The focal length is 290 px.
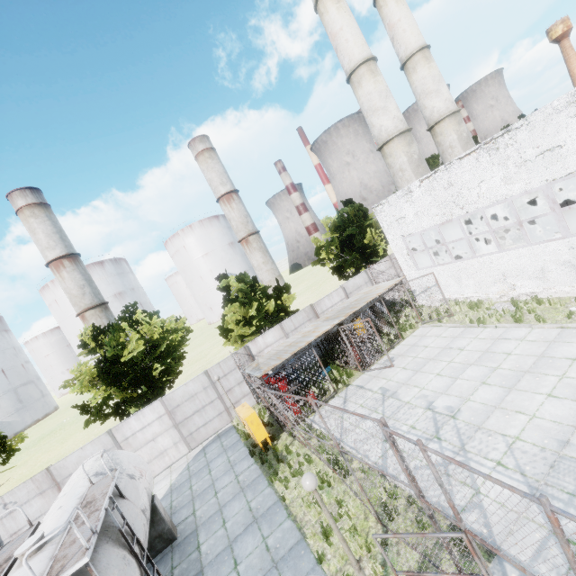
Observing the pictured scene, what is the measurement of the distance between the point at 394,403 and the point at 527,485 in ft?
17.7

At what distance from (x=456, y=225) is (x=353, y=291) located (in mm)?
9801

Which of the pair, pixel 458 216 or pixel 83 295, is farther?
pixel 83 295

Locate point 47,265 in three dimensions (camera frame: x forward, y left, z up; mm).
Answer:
(54406, 45480, 4165)

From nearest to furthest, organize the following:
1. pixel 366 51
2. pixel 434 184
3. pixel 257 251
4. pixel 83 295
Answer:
pixel 434 184 → pixel 366 51 → pixel 83 295 → pixel 257 251

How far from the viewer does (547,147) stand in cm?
1134

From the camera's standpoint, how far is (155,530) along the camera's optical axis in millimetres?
10688

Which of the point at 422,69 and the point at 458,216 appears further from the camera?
the point at 422,69

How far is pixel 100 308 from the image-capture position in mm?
55688

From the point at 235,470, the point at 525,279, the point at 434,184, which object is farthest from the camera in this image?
the point at 434,184

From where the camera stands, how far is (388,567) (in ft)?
21.9

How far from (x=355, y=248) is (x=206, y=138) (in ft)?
185

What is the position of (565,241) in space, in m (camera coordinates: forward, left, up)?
(12.26, -11.82, 1.97)

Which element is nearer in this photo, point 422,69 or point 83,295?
point 422,69

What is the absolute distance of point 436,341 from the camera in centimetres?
1516

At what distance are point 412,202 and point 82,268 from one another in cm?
6118

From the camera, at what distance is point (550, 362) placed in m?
10.0

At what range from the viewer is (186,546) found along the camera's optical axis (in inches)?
408

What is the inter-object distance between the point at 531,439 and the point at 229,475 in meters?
11.5

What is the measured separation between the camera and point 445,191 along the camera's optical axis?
15406 millimetres

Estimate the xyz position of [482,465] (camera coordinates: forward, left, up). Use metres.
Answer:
(7.80, -5.28, -4.82)

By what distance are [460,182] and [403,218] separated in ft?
13.6

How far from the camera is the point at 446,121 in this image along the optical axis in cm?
2586
